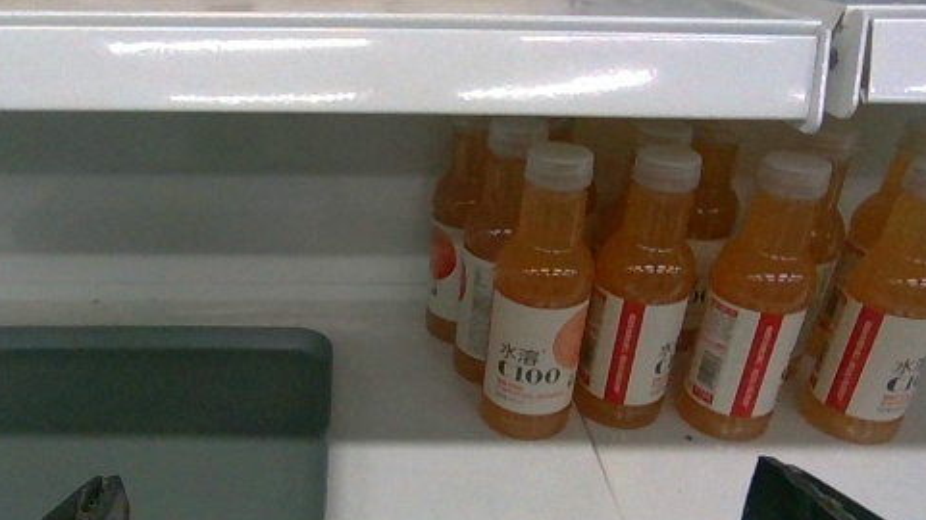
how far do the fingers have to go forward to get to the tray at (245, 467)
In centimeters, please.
That'd be 30.2 centimeters.

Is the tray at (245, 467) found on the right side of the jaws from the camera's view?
no

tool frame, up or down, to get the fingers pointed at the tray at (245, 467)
Shift down.

